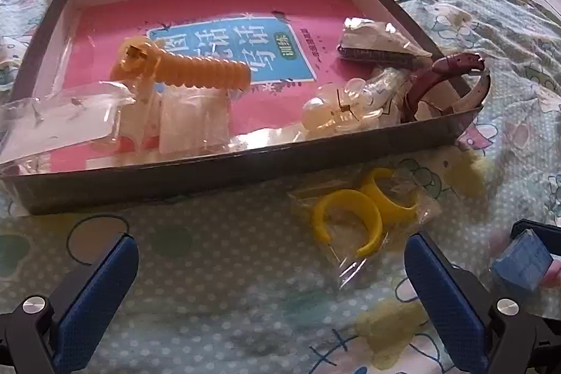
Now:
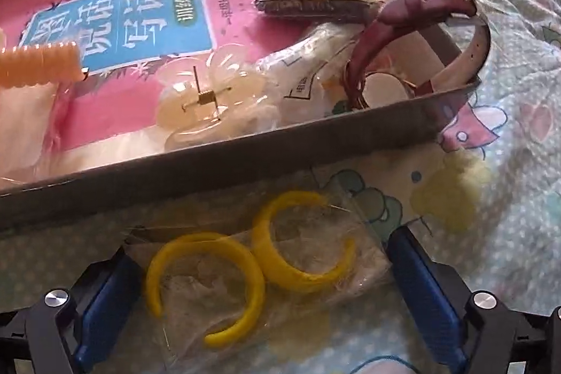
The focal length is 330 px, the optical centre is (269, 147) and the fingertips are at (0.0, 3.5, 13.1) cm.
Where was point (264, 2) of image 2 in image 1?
[345, 49]
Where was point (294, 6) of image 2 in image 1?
[366, 54]
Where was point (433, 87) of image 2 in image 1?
[453, 110]
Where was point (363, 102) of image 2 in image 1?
[414, 117]
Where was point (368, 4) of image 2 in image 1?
[415, 56]
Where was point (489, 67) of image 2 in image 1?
[486, 98]
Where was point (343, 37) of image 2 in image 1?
[401, 77]
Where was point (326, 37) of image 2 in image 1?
[393, 77]
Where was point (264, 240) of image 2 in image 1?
[377, 193]
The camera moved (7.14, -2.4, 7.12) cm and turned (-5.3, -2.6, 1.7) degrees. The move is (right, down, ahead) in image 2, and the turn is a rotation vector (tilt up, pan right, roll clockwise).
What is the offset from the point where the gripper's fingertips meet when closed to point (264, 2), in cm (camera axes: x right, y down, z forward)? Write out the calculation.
In image 1: (345, 49)
Lens distortion: too large to triangulate
Depth ≈ 16.7 cm
Right of the camera ≈ -0.3 cm
Down from the camera ≈ -7.9 cm
From the fingertips = (right, down, depth) − fingertips = (-0.3, -7.9, 16.7) − (0.0, 3.5, 13.1) = (-0.3, -11.4, 3.6) cm
Would closing now pinch that exact spot? no
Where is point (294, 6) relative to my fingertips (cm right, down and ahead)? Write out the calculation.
In image 1: (366, 54)
Lens distortion: too large to triangulate
Depth ≈ 16.2 cm
Right of the camera ≈ 1.3 cm
Down from the camera ≈ -7.4 cm
From the fingertips = (right, down, depth) − fingertips = (1.3, -7.4, 16.2) − (0.0, 3.5, 13.1) = (1.3, -10.9, 3.1) cm
Would closing now pinch that exact spot? no
